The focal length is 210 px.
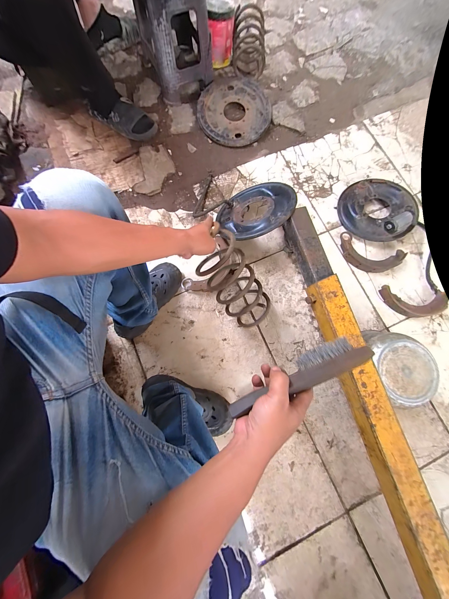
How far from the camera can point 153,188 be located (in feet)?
2.673

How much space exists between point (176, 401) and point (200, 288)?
356 mm

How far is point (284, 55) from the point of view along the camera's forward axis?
970 mm

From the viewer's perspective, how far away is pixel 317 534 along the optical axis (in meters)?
0.594

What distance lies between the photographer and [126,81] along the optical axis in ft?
3.071

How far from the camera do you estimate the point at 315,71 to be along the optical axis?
952mm

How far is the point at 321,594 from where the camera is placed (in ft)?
1.816

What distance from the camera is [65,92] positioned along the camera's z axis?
85.6 centimetres

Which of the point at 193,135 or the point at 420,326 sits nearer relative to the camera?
the point at 420,326

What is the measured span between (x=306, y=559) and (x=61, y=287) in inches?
35.74

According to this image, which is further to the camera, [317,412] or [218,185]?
[218,185]

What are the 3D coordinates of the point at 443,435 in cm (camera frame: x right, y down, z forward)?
(66.9, 41.7, 64.0)

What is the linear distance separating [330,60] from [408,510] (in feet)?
5.445

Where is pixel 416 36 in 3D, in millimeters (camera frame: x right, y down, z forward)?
(895, -1229, 978)

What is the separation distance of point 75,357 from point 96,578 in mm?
248

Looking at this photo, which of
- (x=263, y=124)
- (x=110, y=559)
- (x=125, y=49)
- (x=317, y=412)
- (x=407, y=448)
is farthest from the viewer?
(x=125, y=49)

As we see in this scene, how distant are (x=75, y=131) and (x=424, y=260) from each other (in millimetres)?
1422

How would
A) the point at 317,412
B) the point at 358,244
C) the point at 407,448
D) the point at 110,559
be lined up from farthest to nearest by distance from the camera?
the point at 358,244
the point at 317,412
the point at 407,448
the point at 110,559

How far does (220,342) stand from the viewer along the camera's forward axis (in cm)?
70.2

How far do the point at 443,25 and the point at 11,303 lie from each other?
1978mm

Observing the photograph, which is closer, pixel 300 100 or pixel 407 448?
pixel 407 448

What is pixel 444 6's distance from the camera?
1.018 metres

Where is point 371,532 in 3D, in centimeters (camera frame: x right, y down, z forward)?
(41.5, 65.9, 59.2)
